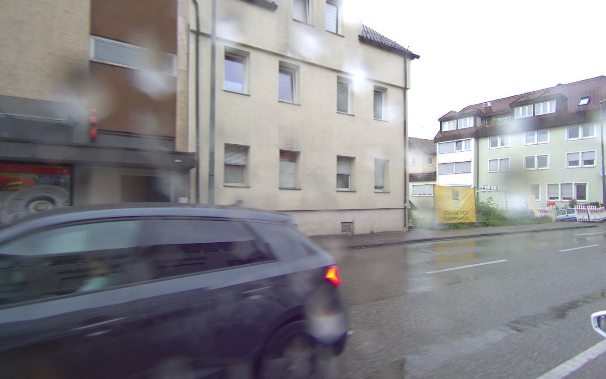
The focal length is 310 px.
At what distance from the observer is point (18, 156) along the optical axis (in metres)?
6.49

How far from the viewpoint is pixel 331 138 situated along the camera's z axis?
11792 mm

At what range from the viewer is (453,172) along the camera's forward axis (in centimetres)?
4114

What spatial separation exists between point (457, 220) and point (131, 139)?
583 inches

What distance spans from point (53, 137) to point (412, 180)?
45468 millimetres

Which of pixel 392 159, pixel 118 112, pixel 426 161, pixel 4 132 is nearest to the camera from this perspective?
pixel 4 132

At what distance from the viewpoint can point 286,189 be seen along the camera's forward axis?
10759 millimetres

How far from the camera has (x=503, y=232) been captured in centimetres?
1375

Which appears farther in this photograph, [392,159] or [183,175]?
[392,159]

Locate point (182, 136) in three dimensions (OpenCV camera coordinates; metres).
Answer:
(-3.62, -1.58, 9.17)

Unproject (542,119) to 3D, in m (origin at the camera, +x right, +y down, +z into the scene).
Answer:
(25.60, -7.55, 33.59)

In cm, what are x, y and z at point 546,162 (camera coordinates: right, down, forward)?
(2601, -308, 3357)

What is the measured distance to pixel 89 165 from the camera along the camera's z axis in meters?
8.11

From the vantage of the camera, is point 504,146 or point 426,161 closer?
point 504,146

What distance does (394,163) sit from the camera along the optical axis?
1338 centimetres

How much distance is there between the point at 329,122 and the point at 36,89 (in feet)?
28.1

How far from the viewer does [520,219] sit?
63.4 feet

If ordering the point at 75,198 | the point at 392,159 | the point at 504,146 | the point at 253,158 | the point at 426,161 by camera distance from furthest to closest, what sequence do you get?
the point at 426,161
the point at 504,146
the point at 392,159
the point at 253,158
the point at 75,198

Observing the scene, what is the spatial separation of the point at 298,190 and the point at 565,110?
35.4 meters

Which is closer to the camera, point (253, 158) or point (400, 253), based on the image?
point (253, 158)

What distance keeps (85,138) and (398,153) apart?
11172 mm

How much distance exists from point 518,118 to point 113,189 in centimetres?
4044

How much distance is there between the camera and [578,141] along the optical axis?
103 ft
